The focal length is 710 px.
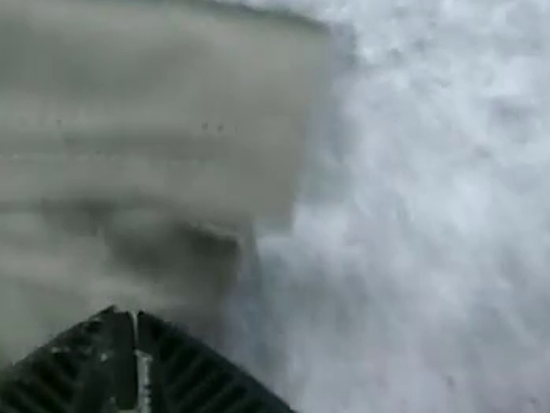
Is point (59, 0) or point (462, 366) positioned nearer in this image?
point (59, 0)

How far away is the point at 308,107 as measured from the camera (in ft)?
0.419

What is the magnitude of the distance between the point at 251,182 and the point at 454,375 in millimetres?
67

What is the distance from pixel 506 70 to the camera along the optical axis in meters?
0.127

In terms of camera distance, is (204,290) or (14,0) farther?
(204,290)

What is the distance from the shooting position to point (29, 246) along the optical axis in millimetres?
138

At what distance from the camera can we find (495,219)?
141 millimetres

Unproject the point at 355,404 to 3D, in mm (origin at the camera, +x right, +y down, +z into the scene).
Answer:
(18, 46, 167)

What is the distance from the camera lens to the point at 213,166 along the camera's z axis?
5.13 inches

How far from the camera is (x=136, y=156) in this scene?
0.424 feet

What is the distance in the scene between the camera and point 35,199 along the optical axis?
13.3cm

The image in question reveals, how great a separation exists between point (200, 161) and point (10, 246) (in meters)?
0.043

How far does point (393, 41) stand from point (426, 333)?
6.4cm

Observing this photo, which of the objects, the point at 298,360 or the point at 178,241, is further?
the point at 298,360

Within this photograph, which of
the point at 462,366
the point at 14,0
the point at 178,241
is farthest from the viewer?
the point at 462,366

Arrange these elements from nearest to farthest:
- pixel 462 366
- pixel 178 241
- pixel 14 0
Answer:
1. pixel 14 0
2. pixel 178 241
3. pixel 462 366

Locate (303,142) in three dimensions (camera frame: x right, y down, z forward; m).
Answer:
(0.005, -0.011, 0.130)

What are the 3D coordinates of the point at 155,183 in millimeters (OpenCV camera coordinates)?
(-22, -4, 132)

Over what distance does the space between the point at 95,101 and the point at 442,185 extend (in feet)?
0.214

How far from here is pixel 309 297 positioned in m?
0.152

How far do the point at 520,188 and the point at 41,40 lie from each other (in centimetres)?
8.9

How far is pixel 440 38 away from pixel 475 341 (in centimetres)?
6.6

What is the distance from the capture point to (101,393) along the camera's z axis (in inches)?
4.45
